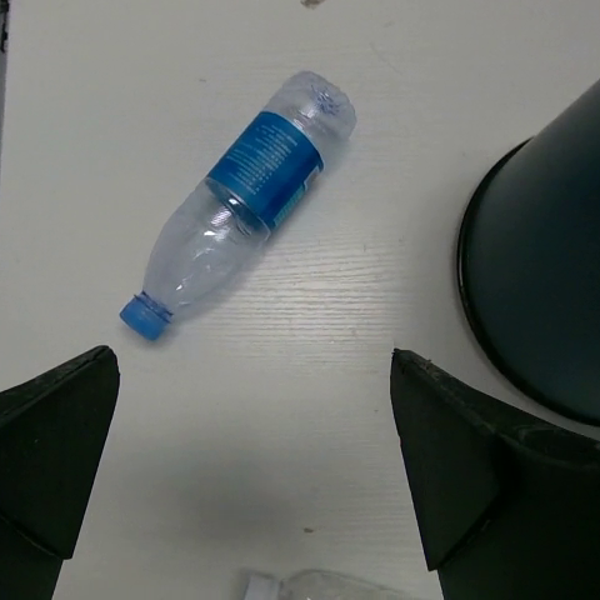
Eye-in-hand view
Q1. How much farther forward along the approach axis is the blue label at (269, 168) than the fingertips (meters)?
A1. 0.20 m.

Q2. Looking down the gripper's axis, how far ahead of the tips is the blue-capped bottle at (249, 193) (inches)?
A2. 7 in.

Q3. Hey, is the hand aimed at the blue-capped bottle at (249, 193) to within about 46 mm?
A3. No.

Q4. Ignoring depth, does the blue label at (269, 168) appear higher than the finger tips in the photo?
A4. Yes.

